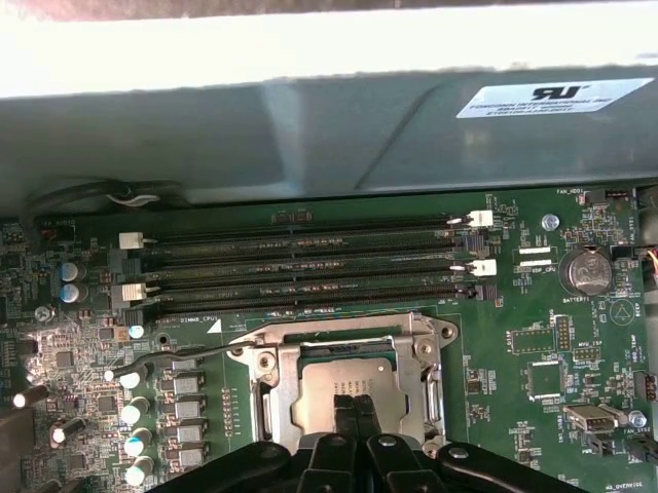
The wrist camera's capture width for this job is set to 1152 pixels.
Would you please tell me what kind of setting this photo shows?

It shows the inside of an open computer case with a circuit board in it.

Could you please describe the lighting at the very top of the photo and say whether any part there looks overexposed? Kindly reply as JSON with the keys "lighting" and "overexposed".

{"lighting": "bright", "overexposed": true}

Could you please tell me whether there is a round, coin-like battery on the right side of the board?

Yes, there is a round, silvery battery on the right side of the board.

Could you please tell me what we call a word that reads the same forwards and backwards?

A palindrome

From this vantage point, how far off is the cpu located at [314, 395]?

172 mm.

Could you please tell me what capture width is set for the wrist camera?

1152 pixels

